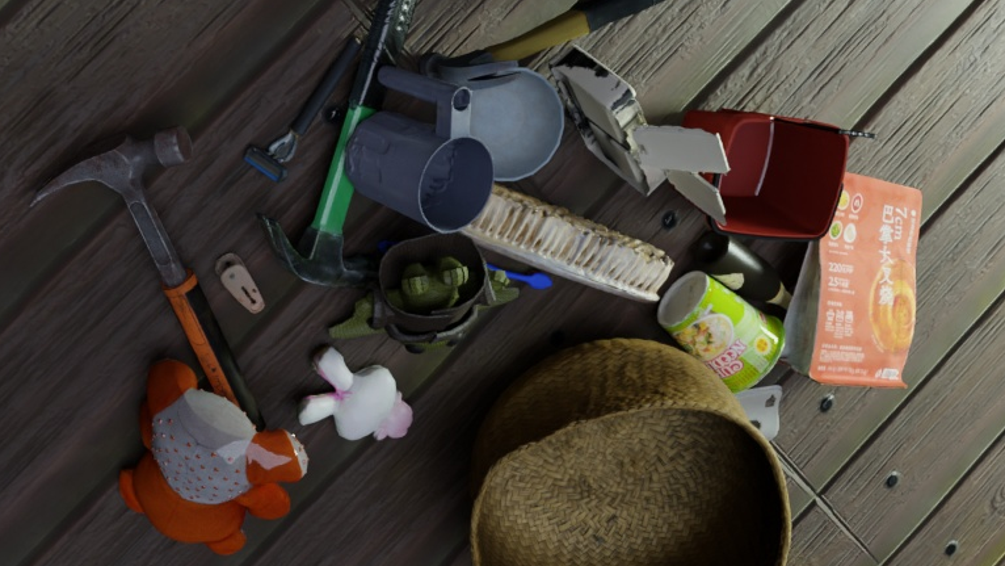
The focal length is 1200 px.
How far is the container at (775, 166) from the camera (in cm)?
115.5
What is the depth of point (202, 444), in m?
1.01
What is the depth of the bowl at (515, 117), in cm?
111.2
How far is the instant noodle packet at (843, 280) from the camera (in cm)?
130.3
